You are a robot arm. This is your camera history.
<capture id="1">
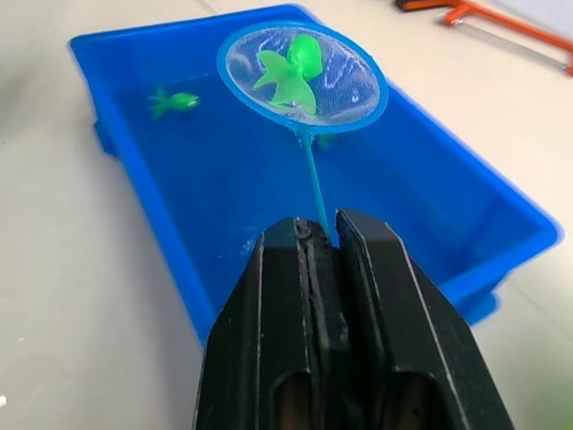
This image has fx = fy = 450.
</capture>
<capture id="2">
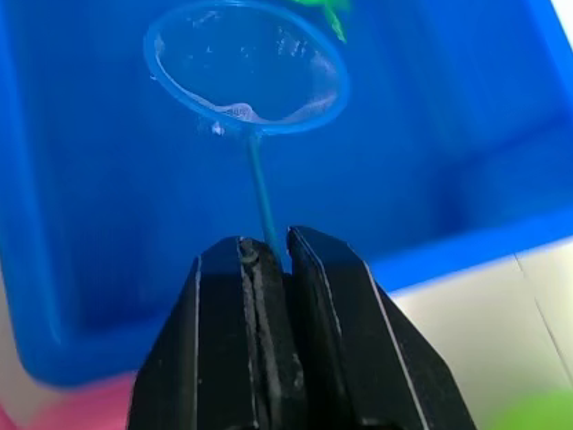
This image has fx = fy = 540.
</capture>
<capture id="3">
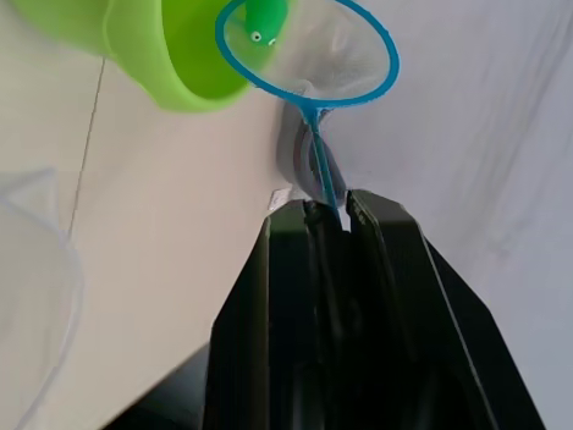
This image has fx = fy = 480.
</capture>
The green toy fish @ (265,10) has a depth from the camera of 0.200 m.
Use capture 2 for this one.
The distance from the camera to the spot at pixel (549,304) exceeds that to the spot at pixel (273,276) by 0.205 m.
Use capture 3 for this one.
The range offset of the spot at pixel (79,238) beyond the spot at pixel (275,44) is 0.131 m.
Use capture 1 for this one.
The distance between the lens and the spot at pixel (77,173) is 0.339 m.
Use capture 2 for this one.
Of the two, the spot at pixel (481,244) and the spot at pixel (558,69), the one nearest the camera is the spot at pixel (481,244).
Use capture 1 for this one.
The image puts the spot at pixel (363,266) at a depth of 0.069 m.
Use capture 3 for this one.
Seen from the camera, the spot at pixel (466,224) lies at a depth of 0.652 m.
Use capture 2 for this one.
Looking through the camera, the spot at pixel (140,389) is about 0.060 m away.
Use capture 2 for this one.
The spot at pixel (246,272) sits 0.076 m from the camera.
